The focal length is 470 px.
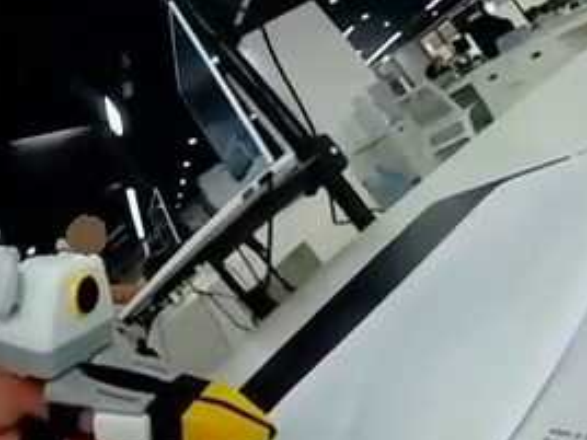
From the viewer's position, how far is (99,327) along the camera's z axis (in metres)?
0.264

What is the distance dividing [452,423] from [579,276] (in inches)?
3.18

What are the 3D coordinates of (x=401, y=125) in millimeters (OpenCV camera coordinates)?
(834, -771, 3577)

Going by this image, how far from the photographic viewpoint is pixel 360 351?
0.839ft

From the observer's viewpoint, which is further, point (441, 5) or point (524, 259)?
point (441, 5)

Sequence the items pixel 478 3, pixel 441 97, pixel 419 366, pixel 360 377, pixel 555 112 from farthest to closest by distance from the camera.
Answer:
pixel 478 3
pixel 441 97
pixel 555 112
pixel 360 377
pixel 419 366

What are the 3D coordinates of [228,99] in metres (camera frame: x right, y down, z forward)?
(-0.073, -0.136, 0.504)

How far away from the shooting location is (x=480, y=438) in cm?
12.0

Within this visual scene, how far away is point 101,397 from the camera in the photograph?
0.222 metres

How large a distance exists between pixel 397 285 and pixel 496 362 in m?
0.170

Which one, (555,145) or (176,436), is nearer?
(176,436)

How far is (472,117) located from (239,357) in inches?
115.11

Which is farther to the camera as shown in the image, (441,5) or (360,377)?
(441,5)

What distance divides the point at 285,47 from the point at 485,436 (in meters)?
4.885

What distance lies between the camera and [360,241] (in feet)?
1.826

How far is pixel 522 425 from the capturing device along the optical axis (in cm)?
11.2

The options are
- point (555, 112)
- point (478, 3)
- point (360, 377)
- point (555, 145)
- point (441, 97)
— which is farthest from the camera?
point (478, 3)

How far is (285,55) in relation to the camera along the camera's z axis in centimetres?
458.9

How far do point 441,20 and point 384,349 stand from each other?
5.616 meters

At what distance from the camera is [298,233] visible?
2162mm

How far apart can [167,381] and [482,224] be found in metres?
0.233

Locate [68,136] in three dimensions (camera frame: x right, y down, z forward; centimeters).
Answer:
(-85.1, -35.2, 160.7)

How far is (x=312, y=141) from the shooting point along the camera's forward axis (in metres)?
0.664
